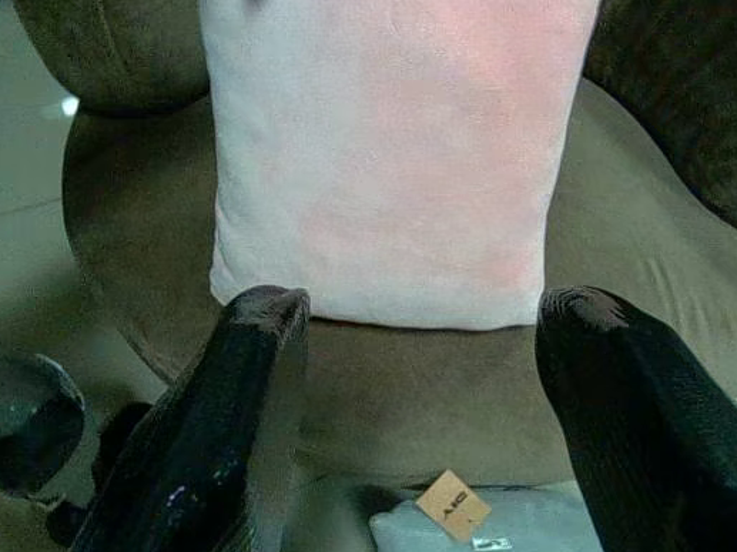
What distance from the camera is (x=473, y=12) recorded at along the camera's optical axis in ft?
0.935

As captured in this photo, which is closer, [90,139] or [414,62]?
[414,62]

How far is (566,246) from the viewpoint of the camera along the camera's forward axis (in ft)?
1.695

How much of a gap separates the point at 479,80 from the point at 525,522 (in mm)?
331

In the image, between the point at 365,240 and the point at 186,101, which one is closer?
the point at 365,240

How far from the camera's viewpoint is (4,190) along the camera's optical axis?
90.1 centimetres

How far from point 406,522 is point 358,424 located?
0.080 meters

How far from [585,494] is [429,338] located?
377 mm

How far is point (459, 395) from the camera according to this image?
460mm

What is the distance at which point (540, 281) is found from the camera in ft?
1.344

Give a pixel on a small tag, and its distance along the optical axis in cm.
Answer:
(455, 502), 45.2 cm

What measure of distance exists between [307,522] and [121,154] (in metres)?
0.507

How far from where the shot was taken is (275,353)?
74 millimetres

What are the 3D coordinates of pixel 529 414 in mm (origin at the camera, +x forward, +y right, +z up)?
(467, 129, -111)

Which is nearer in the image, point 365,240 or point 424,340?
point 365,240

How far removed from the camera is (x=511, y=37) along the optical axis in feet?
0.960

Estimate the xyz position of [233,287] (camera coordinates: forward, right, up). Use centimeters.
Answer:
(41.5, -9.6, -0.8)

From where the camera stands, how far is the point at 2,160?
92.0cm
